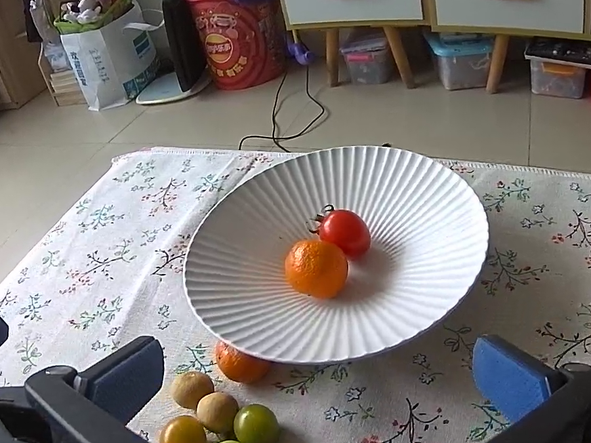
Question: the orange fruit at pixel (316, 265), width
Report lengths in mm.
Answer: 42

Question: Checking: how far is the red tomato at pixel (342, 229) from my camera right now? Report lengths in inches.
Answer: 13.5

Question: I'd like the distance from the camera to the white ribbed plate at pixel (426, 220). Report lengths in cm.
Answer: 34.8

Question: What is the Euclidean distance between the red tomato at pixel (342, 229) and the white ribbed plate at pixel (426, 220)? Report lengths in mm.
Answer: 62

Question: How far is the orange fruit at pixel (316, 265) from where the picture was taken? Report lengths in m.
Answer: 0.313

